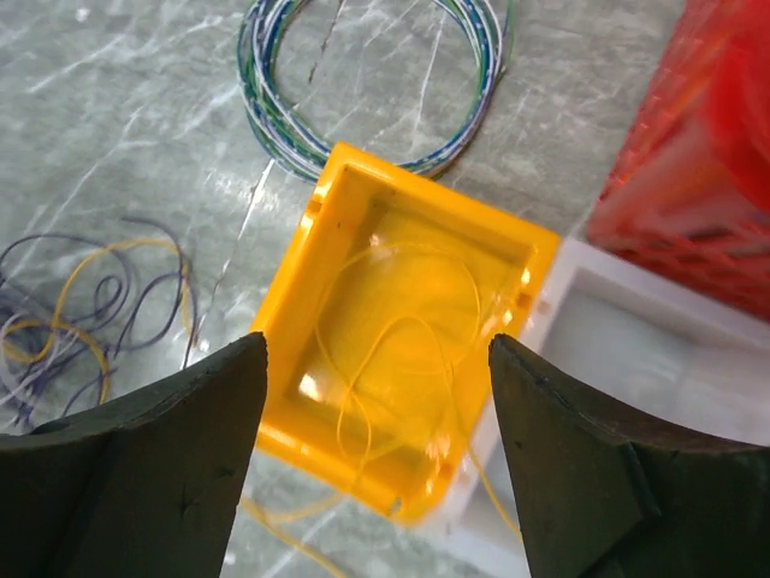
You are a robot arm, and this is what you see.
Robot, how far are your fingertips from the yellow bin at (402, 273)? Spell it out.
Sixteen centimetres.
